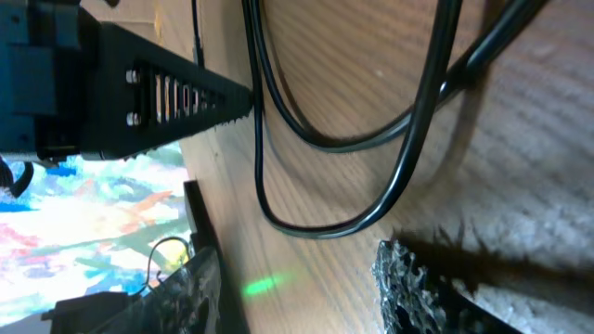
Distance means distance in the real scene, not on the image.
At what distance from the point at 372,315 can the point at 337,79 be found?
8.4cm

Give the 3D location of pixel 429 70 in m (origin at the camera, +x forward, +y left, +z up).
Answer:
(0.064, -0.029, 0.020)

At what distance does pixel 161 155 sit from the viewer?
0.851m

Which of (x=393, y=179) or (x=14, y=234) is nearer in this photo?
(x=393, y=179)

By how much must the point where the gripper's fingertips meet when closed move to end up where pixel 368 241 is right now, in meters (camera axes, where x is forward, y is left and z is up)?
(0.007, -0.025, 0.009)

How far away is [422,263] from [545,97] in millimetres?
50

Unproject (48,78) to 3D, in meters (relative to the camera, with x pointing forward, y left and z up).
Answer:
(0.118, 0.097, 0.035)

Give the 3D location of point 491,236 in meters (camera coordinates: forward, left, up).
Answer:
(0.064, -0.042, -0.015)

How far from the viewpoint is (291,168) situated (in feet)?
0.486

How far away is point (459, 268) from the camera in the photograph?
72mm

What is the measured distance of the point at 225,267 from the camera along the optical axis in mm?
351

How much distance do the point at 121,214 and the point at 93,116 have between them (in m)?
0.900

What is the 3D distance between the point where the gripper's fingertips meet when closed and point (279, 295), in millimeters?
110

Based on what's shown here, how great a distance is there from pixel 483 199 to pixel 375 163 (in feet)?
0.110

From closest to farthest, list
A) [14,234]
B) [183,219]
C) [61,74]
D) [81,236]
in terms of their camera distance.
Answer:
1. [61,74]
2. [14,234]
3. [81,236]
4. [183,219]

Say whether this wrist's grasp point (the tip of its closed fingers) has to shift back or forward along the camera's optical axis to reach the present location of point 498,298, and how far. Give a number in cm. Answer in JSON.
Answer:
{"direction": "back", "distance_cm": 3.0}

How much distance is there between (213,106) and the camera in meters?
0.170

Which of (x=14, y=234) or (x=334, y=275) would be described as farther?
(x=14, y=234)

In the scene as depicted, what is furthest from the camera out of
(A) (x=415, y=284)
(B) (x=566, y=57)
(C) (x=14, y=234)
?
(C) (x=14, y=234)

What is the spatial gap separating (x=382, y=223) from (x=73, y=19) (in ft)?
0.471

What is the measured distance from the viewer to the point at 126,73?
145 millimetres

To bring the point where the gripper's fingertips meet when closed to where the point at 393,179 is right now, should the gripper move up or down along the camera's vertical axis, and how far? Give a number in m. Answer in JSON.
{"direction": "up", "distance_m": 0.031}

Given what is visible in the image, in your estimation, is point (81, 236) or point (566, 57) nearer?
point (566, 57)

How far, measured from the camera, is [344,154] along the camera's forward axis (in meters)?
0.107

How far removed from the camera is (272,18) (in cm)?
14.2

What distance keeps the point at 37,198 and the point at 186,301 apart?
950 mm

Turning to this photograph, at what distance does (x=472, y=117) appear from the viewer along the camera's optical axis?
0.064 metres
